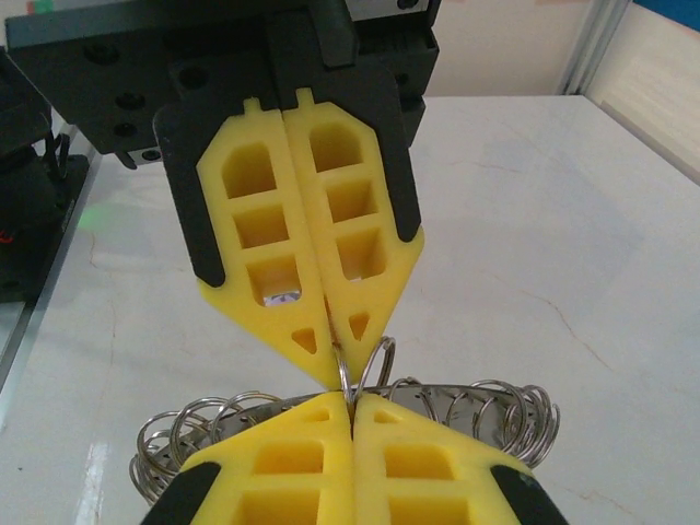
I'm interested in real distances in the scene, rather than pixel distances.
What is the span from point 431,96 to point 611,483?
2.026 feet

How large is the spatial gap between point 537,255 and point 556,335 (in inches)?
3.73

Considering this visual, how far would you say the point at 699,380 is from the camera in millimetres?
325

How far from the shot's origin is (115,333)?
0.319 meters

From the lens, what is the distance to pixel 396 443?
0.233ft

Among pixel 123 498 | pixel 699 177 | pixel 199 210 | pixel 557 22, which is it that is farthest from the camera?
pixel 557 22

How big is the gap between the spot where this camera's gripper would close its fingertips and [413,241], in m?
0.041

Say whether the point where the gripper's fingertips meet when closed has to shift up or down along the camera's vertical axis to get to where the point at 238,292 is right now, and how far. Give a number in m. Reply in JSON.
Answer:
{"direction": "up", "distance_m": 0.027}

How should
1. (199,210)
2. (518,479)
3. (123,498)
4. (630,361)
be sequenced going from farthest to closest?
(630,361), (123,498), (199,210), (518,479)

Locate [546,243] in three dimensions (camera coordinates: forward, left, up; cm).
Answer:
(42.7, -19.8, 1.9)

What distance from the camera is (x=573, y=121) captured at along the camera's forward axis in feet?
2.053

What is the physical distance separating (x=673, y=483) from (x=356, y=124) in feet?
1.044

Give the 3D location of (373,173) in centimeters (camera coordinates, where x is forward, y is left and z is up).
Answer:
(9.3, -0.6, 1.9)

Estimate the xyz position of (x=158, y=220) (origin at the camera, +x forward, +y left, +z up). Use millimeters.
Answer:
(410, 182, 40)

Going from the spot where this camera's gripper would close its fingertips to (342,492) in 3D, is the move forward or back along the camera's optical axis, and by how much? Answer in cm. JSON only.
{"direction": "back", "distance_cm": 3.6}

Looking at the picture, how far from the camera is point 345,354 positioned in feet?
0.309

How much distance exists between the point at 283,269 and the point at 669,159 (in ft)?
2.229

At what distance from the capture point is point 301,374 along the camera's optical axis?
0.305m

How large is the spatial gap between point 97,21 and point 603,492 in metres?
0.333

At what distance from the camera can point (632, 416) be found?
300 millimetres

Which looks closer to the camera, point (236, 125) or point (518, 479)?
point (518, 479)

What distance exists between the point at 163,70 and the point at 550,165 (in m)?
0.532

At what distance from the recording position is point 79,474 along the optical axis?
0.817 ft

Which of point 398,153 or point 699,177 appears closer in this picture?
point 398,153

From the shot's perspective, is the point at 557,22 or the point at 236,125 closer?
the point at 236,125

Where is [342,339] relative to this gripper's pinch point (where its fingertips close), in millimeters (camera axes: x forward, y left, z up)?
(0, 2, 17)

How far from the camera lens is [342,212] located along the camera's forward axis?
0.100 metres
